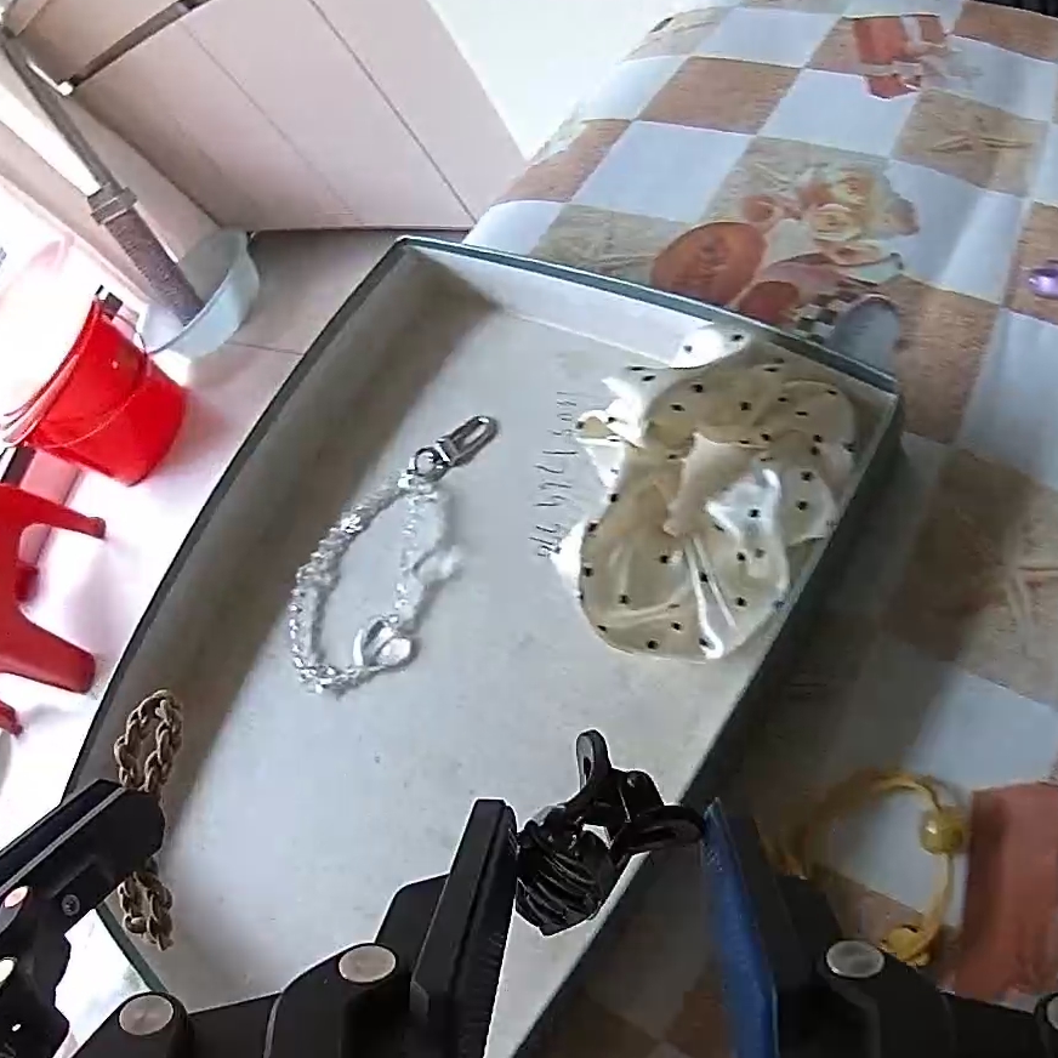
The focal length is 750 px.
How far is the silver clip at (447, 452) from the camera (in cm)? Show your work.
Real size ≈ 3.5 cm
Edges: (415, 472), (497, 422)
Size in the image = √((497 − 415)² + (472 − 422)²) = 96 px
Depth = focal length × real size / size in the image = 750 × 3.5 / 96 = 27.3 cm
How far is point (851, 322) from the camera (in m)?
0.235
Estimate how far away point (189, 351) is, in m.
1.315
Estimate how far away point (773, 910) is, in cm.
8.4
